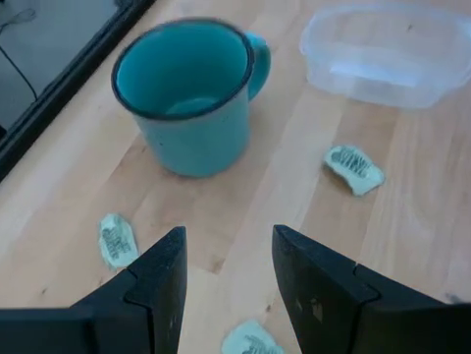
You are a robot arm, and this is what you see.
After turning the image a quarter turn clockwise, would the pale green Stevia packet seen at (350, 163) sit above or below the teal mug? below
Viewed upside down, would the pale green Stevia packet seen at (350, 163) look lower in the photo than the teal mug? no
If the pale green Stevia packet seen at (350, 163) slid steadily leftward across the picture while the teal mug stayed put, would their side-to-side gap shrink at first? yes
